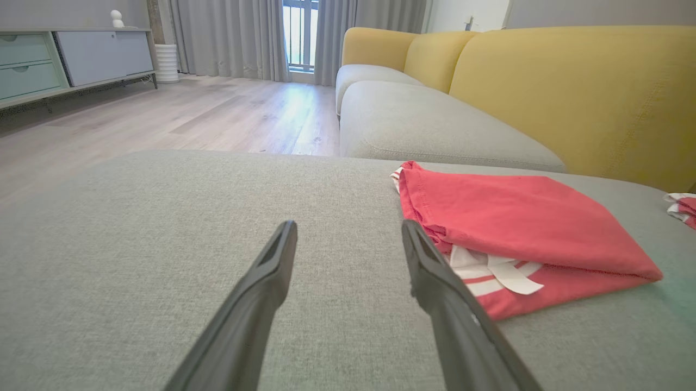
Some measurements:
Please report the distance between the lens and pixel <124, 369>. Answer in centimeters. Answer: 14.1 centimeters
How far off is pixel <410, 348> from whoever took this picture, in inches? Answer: 6.5 inches
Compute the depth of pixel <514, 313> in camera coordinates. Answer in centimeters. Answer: 18.3 centimeters
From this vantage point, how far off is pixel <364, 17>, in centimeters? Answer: 307.9 centimeters
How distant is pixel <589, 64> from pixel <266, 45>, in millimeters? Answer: 3456 millimeters
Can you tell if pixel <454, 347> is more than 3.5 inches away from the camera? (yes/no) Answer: No
